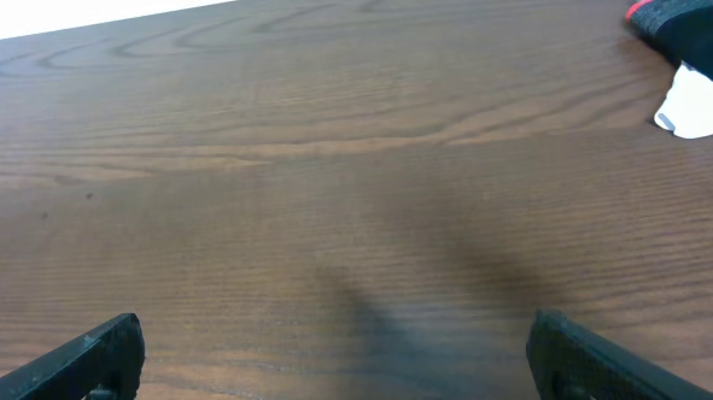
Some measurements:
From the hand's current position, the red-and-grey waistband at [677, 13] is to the right.
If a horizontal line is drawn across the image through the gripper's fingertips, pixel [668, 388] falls below it.
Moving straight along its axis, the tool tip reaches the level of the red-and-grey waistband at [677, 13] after 28 cm.
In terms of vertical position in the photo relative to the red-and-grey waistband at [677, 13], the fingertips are further down.
